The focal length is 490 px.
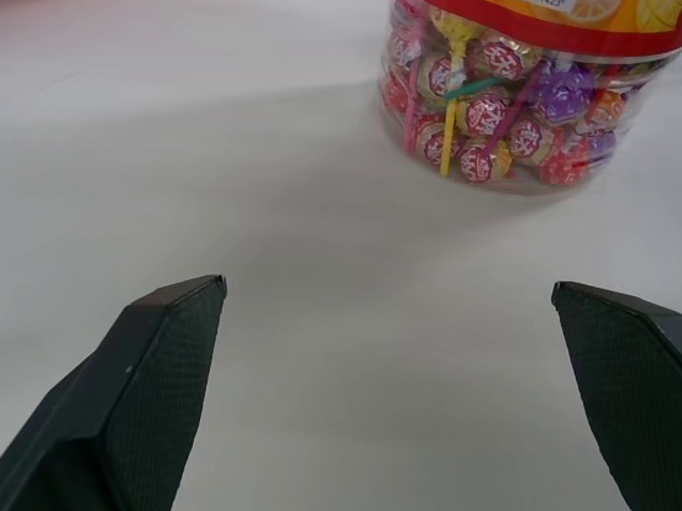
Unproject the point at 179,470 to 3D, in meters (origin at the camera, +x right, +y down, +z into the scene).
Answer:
(-0.025, 0.034, 0.075)

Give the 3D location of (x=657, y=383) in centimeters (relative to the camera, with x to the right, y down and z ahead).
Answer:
(4.5, 1.8, 6.6)

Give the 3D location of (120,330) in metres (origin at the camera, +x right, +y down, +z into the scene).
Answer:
(-0.032, 0.011, 0.070)

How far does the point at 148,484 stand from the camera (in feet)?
0.21

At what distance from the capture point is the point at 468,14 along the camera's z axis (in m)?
0.18

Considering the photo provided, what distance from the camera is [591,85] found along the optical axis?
7.38 inches

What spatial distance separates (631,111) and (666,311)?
6.60 inches

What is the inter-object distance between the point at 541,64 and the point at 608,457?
155mm

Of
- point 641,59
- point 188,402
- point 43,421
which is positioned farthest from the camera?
point 641,59

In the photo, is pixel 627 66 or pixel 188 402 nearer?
pixel 188 402

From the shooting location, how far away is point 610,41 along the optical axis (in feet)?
0.56

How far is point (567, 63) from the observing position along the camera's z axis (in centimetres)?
18.1

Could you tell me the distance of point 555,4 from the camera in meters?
0.17

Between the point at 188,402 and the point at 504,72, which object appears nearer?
the point at 188,402

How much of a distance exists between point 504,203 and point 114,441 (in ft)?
0.68

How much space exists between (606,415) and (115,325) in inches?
3.11

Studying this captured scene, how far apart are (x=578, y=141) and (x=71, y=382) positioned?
0.21 meters

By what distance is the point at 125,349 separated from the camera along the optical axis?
66 mm

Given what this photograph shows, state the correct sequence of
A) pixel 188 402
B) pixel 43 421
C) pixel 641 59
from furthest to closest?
pixel 641 59
pixel 188 402
pixel 43 421

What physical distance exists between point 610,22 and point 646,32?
15 mm

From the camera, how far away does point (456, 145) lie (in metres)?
0.22

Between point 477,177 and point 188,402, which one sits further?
point 477,177

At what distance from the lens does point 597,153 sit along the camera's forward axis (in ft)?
0.71
